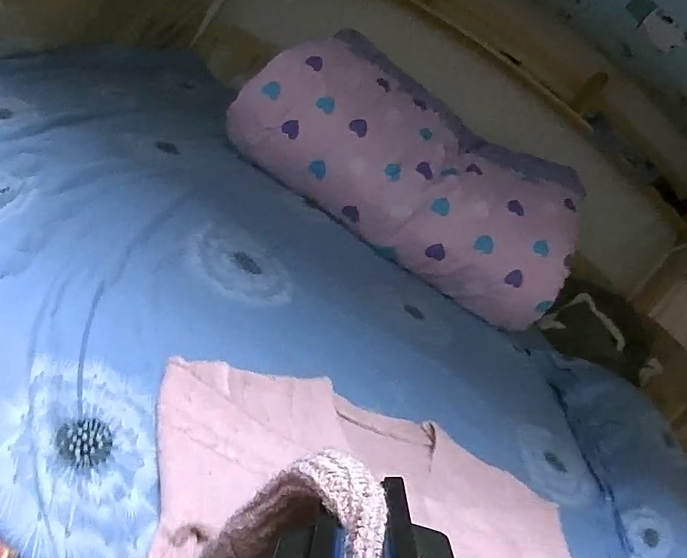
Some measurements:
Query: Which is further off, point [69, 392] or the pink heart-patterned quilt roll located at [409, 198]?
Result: The pink heart-patterned quilt roll located at [409, 198].
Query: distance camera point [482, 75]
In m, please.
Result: 1.383 m.
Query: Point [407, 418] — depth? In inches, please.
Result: 22.2 in.
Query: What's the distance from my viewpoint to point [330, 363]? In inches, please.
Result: 22.7 in.
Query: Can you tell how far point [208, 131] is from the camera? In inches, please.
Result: 42.9 in.
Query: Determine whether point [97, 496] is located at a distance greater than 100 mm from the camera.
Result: Yes.
